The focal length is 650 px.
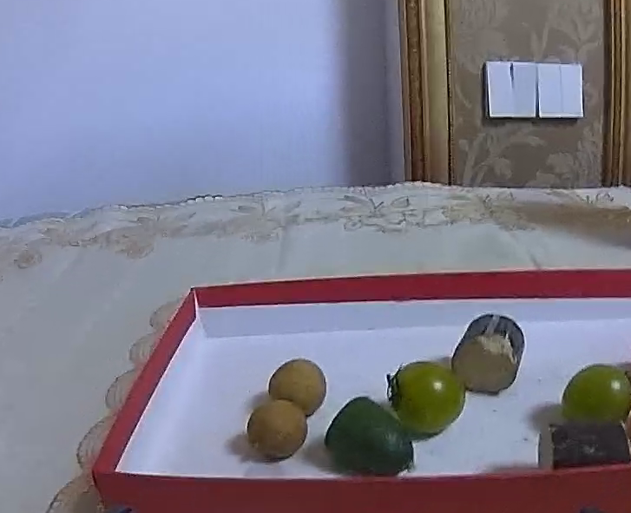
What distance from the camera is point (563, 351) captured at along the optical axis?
351 millimetres

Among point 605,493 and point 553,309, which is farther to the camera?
point 553,309

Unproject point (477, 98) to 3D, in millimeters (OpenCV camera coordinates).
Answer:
(245, -249, 961)

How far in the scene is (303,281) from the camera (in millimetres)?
395

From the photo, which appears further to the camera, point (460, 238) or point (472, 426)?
point (460, 238)

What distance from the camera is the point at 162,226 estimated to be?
0.673 meters

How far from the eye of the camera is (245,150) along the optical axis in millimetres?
1025

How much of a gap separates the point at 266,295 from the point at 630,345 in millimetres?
223

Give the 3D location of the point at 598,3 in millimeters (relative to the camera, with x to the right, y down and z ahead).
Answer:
(449, -432, 935)

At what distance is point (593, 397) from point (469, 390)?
0.226 feet

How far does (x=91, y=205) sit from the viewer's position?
3.307 ft

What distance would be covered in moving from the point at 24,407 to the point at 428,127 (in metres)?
0.748

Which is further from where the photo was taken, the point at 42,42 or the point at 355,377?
the point at 42,42

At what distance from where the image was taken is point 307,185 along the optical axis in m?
1.057

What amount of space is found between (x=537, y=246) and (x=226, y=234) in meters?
0.281

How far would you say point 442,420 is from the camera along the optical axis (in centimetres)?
28.2

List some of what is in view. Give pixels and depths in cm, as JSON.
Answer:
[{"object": "red tray", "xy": [454, 497], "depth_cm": 21.6}]

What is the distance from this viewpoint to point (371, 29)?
0.995m
